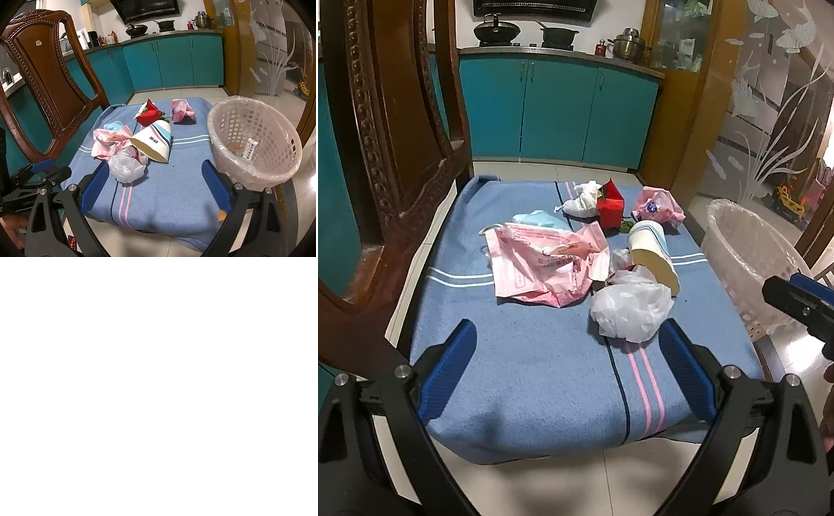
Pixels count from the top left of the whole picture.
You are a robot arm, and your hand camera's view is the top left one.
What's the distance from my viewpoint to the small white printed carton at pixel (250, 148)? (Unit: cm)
That's 32.1 cm.
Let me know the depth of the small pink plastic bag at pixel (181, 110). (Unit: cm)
Around 31.6 cm.
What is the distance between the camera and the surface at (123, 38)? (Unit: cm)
Looks like 153.2 cm.
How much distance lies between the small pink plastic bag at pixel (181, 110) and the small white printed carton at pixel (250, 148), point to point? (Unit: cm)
Around 27.8 cm.
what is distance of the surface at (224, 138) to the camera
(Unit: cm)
The camera is 36.7 cm from the surface at (224, 138).
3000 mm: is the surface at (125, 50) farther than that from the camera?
no
